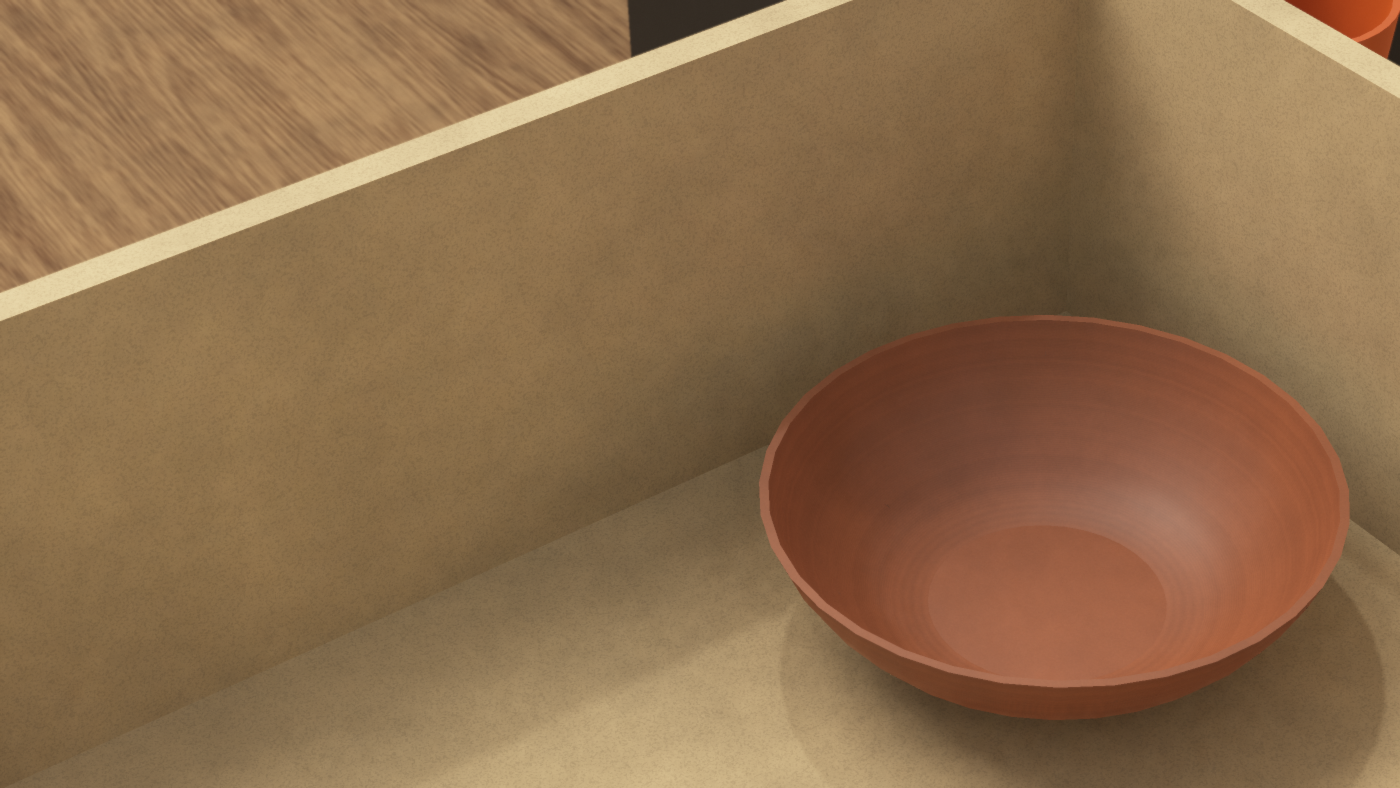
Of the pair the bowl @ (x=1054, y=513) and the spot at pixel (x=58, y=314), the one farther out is the bowl @ (x=1054, y=513).
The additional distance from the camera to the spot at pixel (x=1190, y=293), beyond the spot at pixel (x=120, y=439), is 0.148 metres.
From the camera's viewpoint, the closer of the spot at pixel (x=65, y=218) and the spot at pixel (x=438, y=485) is the spot at pixel (x=438, y=485).
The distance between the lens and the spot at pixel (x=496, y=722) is 0.918 metres.
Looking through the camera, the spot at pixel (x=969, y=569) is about 0.961 metres away.
